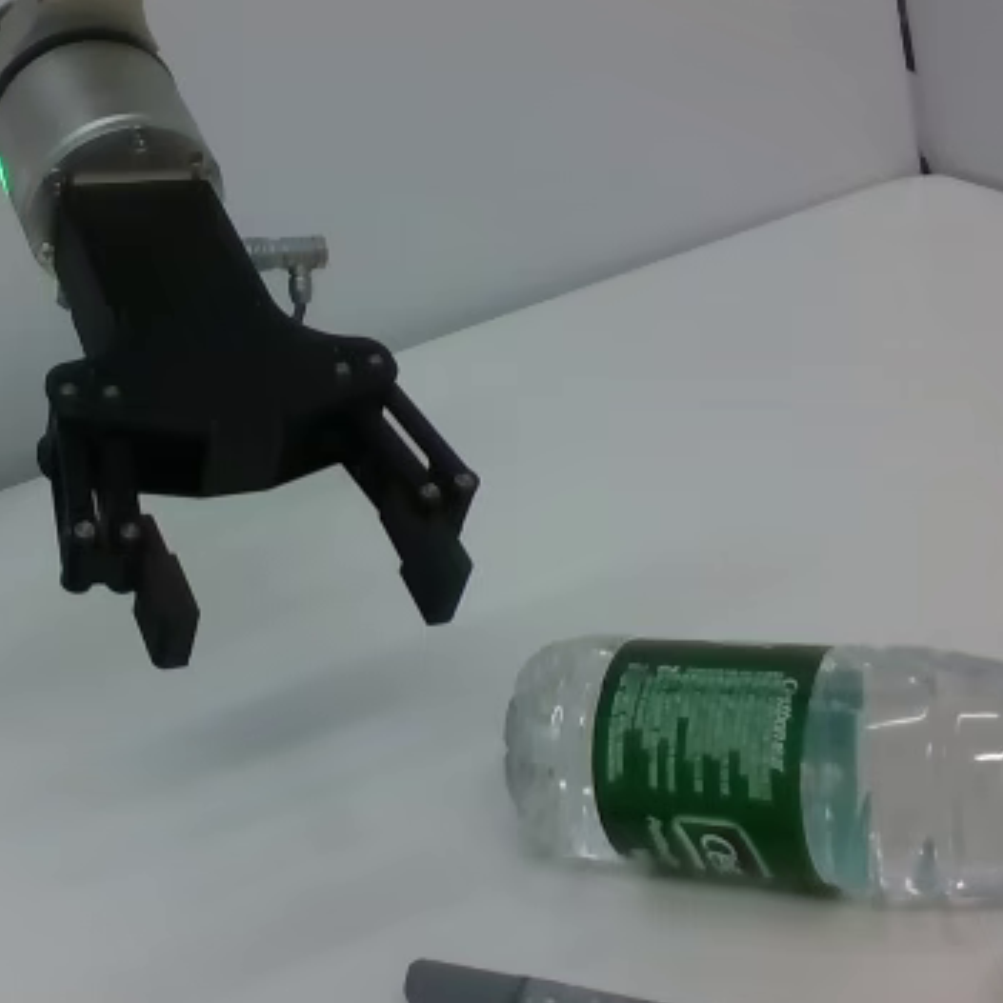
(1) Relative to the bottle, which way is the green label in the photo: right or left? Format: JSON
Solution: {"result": "left"}
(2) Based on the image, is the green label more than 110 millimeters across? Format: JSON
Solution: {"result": false}
